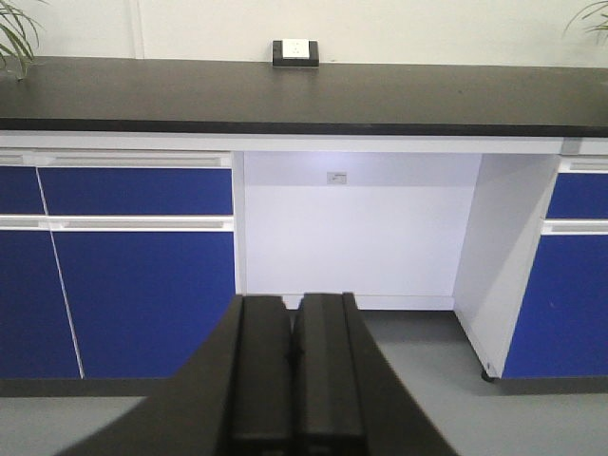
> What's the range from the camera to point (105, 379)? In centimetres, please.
Approximately 121.6 centimetres.
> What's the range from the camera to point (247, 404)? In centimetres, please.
Approximately 8.1 centimetres.
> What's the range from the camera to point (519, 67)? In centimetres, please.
Approximately 155.9 centimetres.
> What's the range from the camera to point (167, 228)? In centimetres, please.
Approximately 103.5 centimetres.
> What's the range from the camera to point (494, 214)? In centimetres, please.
Approximately 127.0 centimetres.
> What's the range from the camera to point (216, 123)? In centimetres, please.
Approximately 90.9 centimetres.
